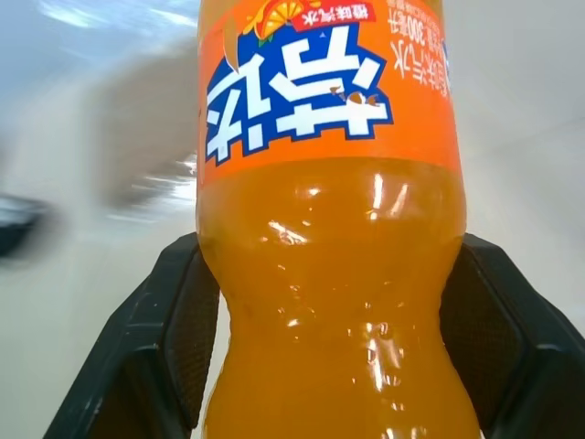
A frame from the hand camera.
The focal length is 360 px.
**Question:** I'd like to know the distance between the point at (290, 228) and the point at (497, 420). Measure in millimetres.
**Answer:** Estimated: 50 mm.

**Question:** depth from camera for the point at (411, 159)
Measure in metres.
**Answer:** The depth is 0.065 m.

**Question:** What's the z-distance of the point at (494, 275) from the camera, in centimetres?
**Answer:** Somewhere near 6.9 cm.

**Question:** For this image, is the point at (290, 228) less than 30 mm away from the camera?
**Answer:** No.

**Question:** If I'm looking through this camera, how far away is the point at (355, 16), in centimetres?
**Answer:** Looks like 6.7 cm.

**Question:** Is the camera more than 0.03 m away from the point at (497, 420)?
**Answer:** Yes.

